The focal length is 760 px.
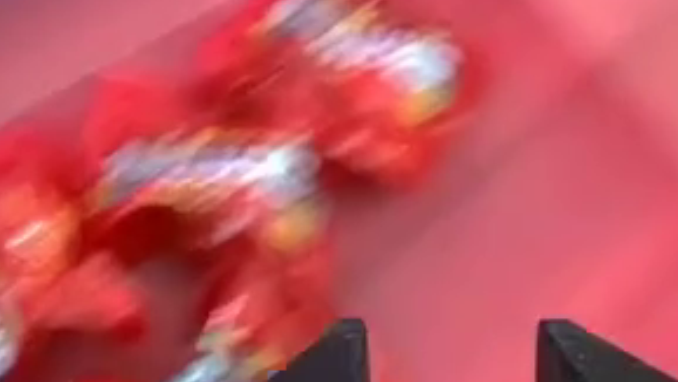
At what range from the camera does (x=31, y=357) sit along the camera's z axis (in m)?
0.180

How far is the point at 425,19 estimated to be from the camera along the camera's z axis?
0.243m

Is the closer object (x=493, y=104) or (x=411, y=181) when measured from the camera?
(x=411, y=181)

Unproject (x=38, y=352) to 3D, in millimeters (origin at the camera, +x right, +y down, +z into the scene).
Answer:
(-70, 38, 181)

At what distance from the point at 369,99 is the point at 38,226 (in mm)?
95

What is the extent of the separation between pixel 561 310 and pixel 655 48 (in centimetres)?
10.7

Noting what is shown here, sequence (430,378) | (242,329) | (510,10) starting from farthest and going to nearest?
(510,10), (430,378), (242,329)

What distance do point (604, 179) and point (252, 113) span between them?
0.116m

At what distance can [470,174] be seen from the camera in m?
0.239

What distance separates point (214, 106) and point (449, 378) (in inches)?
4.08

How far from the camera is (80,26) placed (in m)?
0.236

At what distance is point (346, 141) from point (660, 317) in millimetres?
112

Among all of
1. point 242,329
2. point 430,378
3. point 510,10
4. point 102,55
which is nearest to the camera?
point 242,329

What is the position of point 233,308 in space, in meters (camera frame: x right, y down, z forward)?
(-0.026, 0.030, 0.192)

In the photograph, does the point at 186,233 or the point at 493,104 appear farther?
the point at 493,104

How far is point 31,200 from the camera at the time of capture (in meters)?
0.196

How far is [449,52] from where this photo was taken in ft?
0.772

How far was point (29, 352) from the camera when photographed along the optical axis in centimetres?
17.9

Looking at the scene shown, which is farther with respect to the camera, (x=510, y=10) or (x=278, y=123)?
(x=510, y=10)

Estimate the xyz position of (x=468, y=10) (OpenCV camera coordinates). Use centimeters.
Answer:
(4.5, -6.2, 26.2)

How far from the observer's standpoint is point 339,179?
0.760ft

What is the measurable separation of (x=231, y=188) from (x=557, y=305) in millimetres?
104

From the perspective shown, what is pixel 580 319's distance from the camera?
0.743ft
